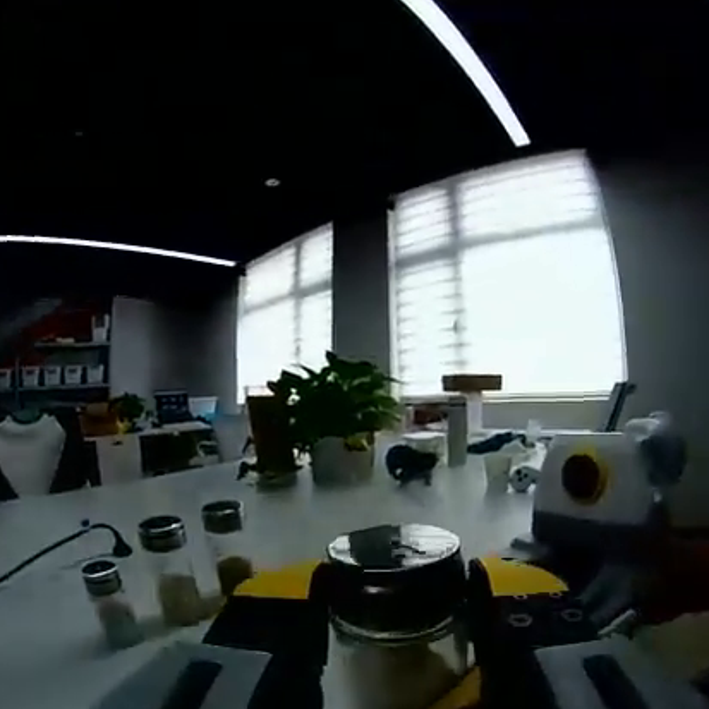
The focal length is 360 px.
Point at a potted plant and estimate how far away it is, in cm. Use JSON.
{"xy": [340, 406], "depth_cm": 96.8}
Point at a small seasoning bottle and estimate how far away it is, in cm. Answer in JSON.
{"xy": [222, 517], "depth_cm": 36.2}
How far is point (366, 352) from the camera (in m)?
2.909
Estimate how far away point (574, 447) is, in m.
0.169
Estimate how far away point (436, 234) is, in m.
2.565
